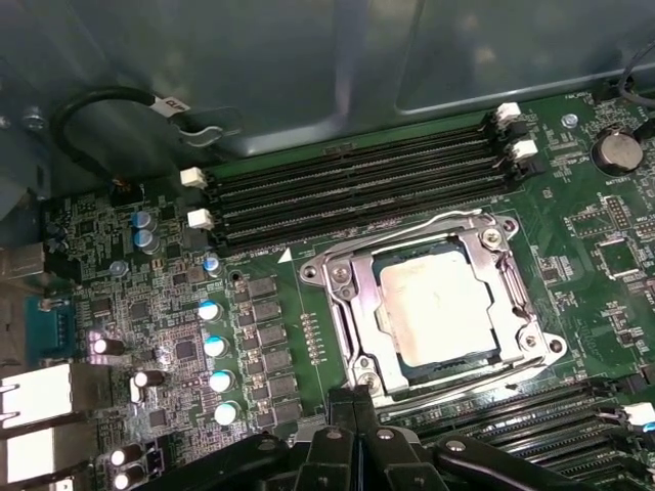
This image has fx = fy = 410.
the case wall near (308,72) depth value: 157 millimeters
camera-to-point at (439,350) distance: 163 millimeters
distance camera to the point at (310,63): 153 millimeters
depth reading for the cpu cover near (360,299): 171 millimeters
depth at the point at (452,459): 100 millimeters
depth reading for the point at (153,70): 138 millimeters
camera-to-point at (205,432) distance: 160 millimeters
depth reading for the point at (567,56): 184 millimeters
